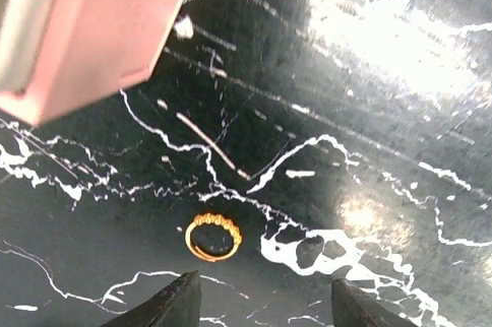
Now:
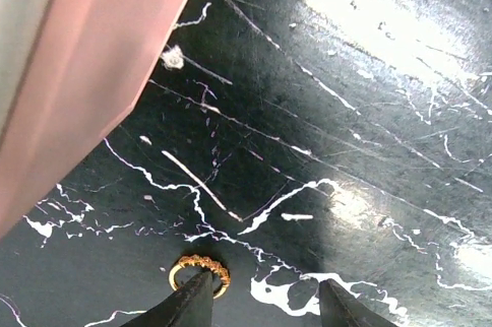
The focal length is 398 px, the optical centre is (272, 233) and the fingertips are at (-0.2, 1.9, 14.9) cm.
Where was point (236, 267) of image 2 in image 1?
[246, 224]
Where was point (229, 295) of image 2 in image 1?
[241, 253]
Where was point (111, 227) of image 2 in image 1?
[133, 189]
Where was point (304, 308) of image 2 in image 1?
[312, 266]
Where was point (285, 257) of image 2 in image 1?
[291, 214]
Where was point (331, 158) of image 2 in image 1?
[329, 116]
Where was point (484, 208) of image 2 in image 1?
[477, 160]
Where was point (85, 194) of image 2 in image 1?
[110, 157]
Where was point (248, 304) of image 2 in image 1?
[259, 263]
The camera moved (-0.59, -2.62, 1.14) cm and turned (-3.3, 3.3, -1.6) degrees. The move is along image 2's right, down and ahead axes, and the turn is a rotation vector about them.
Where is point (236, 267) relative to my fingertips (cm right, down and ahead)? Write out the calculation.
In image 1: (246, 224)
Lens distortion: small
Without the rotation = (246, 224) rotated by (3.3, -3.3, 1.6) degrees = (223, 200)
Disparity in y = 200 - 267 = -67 px
Pixels from centre = 200 - 233 = -33 px
Depth = (focal length * move down - pixels from centre * move ahead) / disparity = (398 * (-2.62) - (-33) * 1.14) / (-67) = (-1042.76 - (-37.62)) / (-67) = -1005.14 / (-67) = 15.0 cm
Right of the camera = (x - centre x) * depth / focal length = (236 - 272) * 15.0 / 398 = -1.4 cm
Down from the camera = (y - centre y) * depth / focal length = (267 - 233) * 15.0 / 398 = 1.3 cm
From the fingertips = (right, down, depth) - fingertips = (-1.4, 1.3, 15.0) - (-0.2, 1.9, 14.9) = (-1.2, -0.6, 0.1) cm
Would closing now pinch that exact spot? yes
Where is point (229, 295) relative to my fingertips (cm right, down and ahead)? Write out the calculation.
In image 1: (241, 253)
Lens distortion: small
Without the rotation = (241, 253) rotated by (3.3, -3.3, 1.6) degrees = (218, 229)
Disparity in y = 229 - 295 = -66 px
Pixels from centre = 229 - 233 = -4 px
Depth = (focal length * move down - pixels from centre * move ahead) / disparity = (398 * (-2.62) - (-4) * 1.14) / (-66) = (-1042.76 - (-4.56)) / (-66) = -1038.2 / (-66) = 15.7 cm
Right of the camera = (x - centre x) * depth / focal length = (229 - 272) * 15.7 / 398 = -1.7 cm
Down from the camera = (y - centre y) * depth / focal length = (295 - 233) * 15.7 / 398 = 2.4 cm
From the fingertips = (right, down, depth) - fingertips = (-1.7, 2.4, 15.7) - (-0.2, 1.9, 14.9) = (-1.5, 0.5, 0.8) cm
Would closing now pinch that exact spot? maybe
